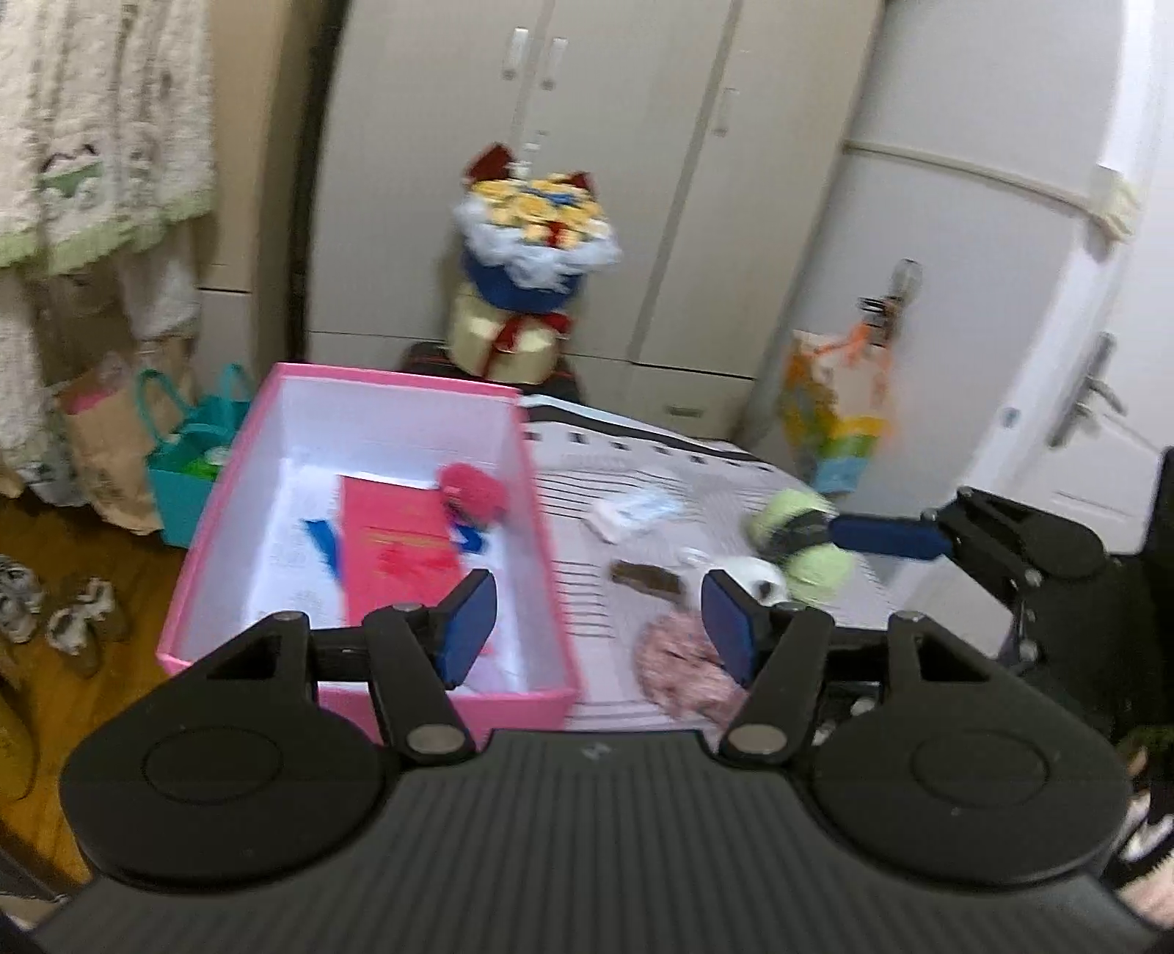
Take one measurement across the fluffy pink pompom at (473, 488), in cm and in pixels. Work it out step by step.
True span ≈ 4.1 cm
Opposite edges: (458, 512), (484, 472)
Span in the image = sqrt((484 - 458)^2 + (512 - 472)^2) = 48 px
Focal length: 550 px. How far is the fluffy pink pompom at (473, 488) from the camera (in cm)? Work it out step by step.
Distance from the camera = focal length * true span / span in the image = 550 * 4.1 / 48 = 47.0 cm
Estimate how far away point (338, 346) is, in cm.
102.1
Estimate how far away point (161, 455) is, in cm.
80.4
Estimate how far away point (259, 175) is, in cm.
86.5
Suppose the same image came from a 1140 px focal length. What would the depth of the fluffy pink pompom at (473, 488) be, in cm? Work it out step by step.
Distance from the camera = focal length * true span / span in the image = 1140 * 4.1 / 48 = 97.4 cm
